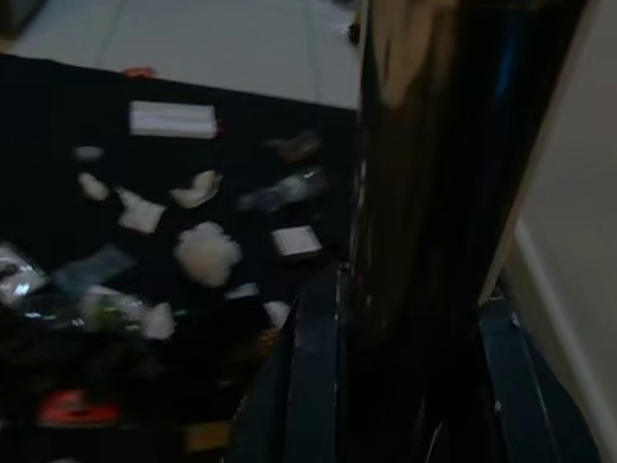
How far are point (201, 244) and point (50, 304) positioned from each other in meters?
0.238

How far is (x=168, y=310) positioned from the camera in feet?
3.256

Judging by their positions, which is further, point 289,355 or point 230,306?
point 230,306

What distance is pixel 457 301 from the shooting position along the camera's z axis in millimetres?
69

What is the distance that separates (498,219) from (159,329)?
0.917m

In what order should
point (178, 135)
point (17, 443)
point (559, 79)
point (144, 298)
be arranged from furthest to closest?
1. point (178, 135)
2. point (144, 298)
3. point (17, 443)
4. point (559, 79)

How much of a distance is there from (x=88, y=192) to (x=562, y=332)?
86.8 centimetres

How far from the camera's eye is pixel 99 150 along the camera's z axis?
1.254 metres

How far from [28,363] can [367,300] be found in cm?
89.0

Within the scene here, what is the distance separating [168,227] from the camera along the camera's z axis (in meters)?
1.137

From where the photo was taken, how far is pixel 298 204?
123.8cm

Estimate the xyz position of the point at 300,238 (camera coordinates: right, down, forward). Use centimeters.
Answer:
(-1.5, 1.2, 115.4)

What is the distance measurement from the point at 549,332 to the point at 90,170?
89.0cm

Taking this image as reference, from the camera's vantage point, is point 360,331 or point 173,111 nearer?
point 360,331

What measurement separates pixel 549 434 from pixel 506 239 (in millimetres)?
22

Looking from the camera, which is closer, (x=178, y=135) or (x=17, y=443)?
(x=17, y=443)

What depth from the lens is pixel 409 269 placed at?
0.219 ft

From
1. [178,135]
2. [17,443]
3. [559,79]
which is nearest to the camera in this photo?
[559,79]

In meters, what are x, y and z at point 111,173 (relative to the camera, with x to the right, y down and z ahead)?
(-0.374, -0.112, 1.213)

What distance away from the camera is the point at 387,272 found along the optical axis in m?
0.069

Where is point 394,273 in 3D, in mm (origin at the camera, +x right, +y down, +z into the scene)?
(9, 5, 68)

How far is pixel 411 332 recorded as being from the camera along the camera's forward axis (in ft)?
0.238

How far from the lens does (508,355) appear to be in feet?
0.244
